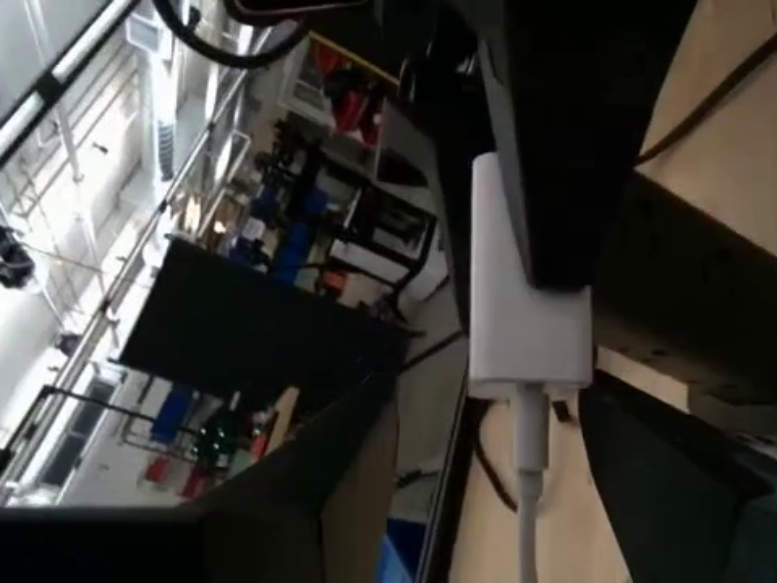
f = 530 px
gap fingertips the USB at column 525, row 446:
0.017m
